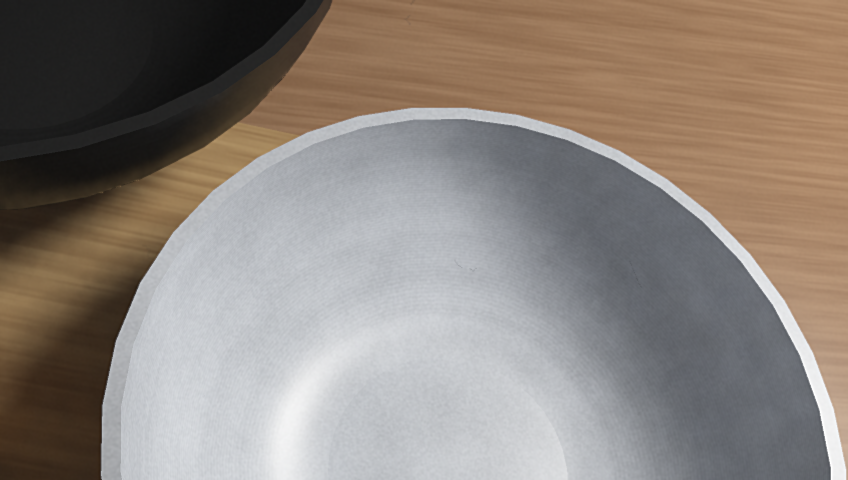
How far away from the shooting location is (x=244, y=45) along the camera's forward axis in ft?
0.770

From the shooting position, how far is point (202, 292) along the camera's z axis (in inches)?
7.32

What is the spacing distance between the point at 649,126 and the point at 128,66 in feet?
0.468

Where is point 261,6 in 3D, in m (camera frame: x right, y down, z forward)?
(-0.041, -0.059, 0.238)

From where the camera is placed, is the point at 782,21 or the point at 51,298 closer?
the point at 51,298

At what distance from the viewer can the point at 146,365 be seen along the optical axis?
0.171m

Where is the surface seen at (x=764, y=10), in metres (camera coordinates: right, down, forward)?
(0.109, -0.073, 0.301)

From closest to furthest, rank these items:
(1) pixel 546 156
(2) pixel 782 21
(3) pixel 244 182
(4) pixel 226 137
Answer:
(3) pixel 244 182
(1) pixel 546 156
(4) pixel 226 137
(2) pixel 782 21

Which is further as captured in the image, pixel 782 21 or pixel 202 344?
pixel 782 21

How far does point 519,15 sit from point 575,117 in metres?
0.039

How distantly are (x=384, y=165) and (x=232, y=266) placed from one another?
40mm

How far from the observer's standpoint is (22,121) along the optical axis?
0.743ft

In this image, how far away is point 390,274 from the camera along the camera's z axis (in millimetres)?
216

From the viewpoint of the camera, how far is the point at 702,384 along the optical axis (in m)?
0.205

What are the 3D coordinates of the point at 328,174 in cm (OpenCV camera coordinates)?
(-2.0, -1.4, 20.0)

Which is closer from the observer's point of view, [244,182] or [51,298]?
[244,182]

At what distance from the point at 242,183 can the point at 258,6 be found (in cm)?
7.5

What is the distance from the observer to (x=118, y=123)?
0.166 metres

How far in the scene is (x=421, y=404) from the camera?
209 mm

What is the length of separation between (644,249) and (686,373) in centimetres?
2.9

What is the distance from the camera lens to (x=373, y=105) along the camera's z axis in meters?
0.253

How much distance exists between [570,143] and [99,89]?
11.8 centimetres

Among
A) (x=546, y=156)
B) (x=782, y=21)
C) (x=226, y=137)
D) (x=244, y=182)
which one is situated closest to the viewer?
(x=244, y=182)
